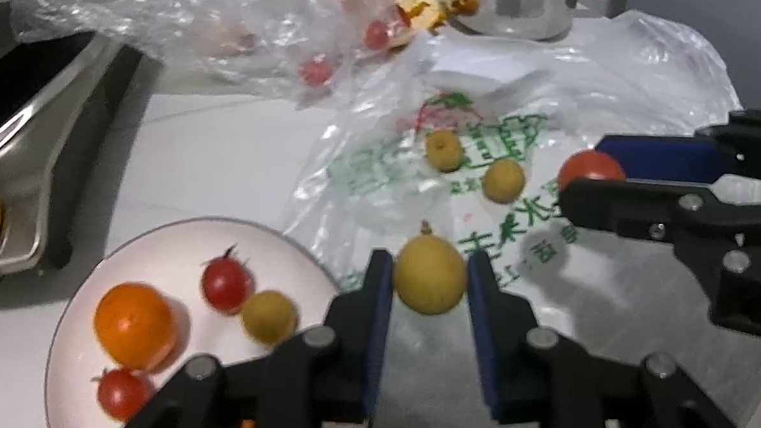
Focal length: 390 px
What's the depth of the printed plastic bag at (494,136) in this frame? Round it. 11 inches
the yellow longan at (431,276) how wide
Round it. 1 inch
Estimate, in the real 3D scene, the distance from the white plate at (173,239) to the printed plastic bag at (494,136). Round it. 9 inches
